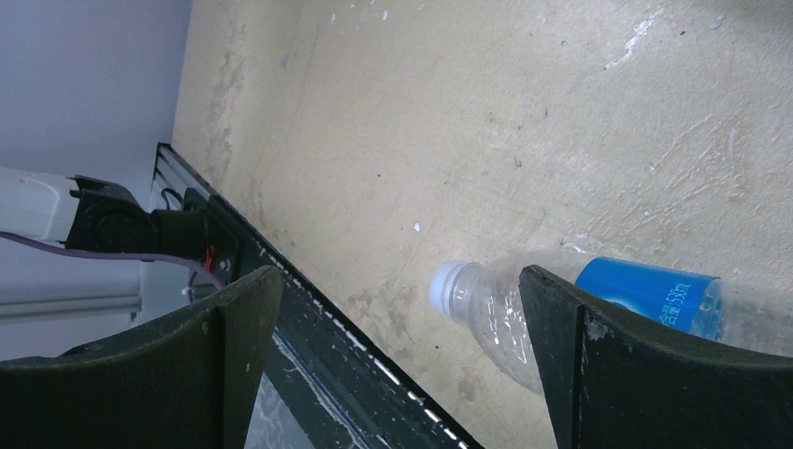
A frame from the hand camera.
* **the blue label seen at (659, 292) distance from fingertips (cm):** 9.2
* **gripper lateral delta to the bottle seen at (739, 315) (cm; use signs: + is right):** 13.3
